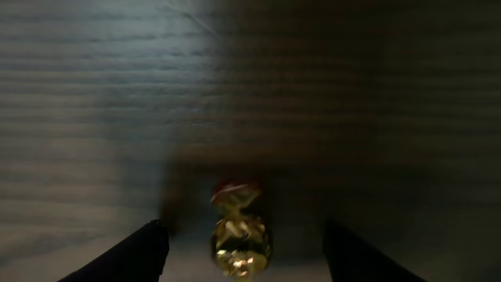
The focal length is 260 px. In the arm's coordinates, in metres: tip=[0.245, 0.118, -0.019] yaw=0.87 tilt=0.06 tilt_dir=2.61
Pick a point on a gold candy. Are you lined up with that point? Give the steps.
Gold candy: at (239, 239)
Going straight down, the gripper lands at: (249, 222)
Gap right in the image ≈ -0.003 m
Gap up in the image ≈ 0.004 m
Image right, in the arm's axes = (cos(yaw), sin(yaw)) = (cos(0.87), sin(0.87)) = (0.645, 0.764)
Image up, in the arm's axes = (-sin(yaw), cos(yaw)) = (-0.764, 0.645)
Move = gap right × image right + gap up × image up = -0.003 × (0.645, 0.764) + 0.004 × (-0.764, 0.645) = (-0.005, 0.000) m
Goal = tip + move = (0.245, 0.118) + (-0.005, 0.000) = (0.240, 0.118) m
Length of the move = √((-0.005)² + 0.000²) = 0.005 m
Lined up (within 0.02 m)? 0.005 < 0.02, so yes
